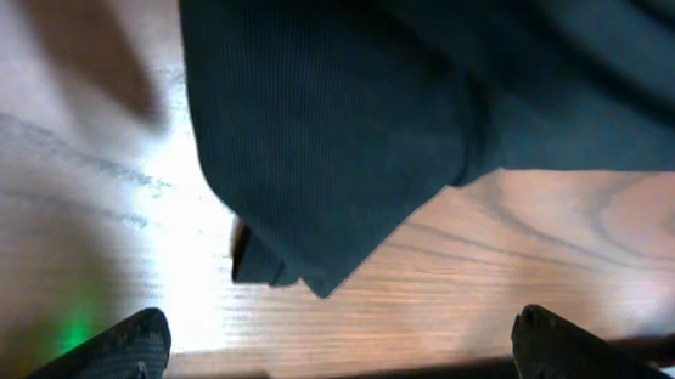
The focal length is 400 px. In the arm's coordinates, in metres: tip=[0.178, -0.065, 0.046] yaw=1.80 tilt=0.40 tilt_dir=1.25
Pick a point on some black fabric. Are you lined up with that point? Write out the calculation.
Black fabric: pixel (389, 81)
Spot straight below the gripper: (292, 209)
Offset right in the image ~ 0.033 m
Offset up in the image ~ 0.037 m
Image right, in the arm's axes = (cos(yaw), sin(yaw)) = (cos(1.80), sin(1.80)) = (-0.227, 0.974)
Image up, in the arm's axes = (-sin(yaw), cos(yaw)) = (-0.974, -0.227)
Move = offset right * image right + offset up * image up = 0.033 * (-0.227, 0.974) + 0.037 * (-0.974, -0.227) = (-0.044, 0.024) m
Target = tip + move = (0.178, -0.065) + (-0.044, 0.024) = (0.134, -0.041) m
Distance to move = sqrt((-0.044)**2 + 0.024**2) = 0.050 m
Lined up (within 0.02 m)? 0.050 >= 0.02, so no
